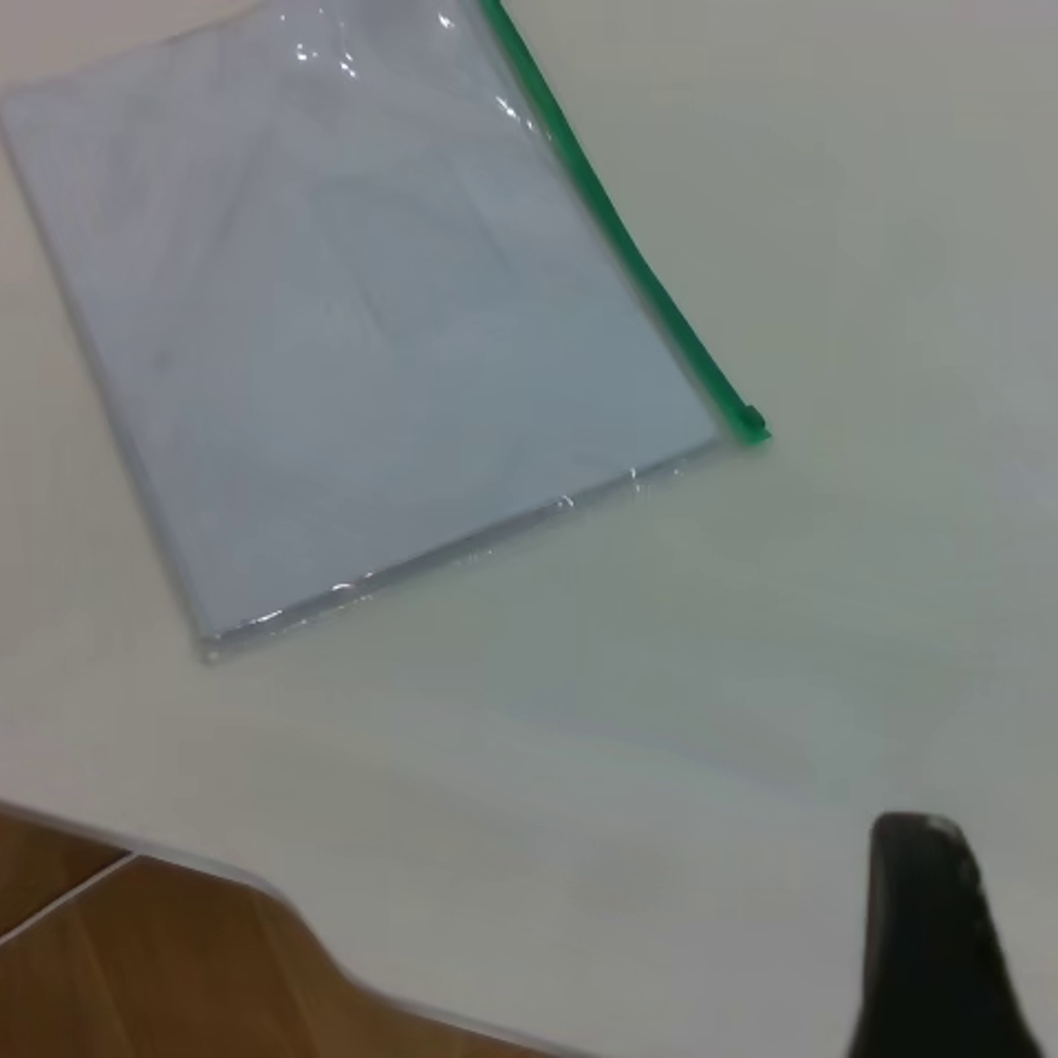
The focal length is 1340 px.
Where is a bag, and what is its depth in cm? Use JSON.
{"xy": [389, 331], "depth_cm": 57.0}
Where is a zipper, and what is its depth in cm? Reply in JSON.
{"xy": [616, 243], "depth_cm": 60.2}
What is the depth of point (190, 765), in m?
0.473
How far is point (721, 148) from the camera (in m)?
0.636
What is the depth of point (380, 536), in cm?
52.2
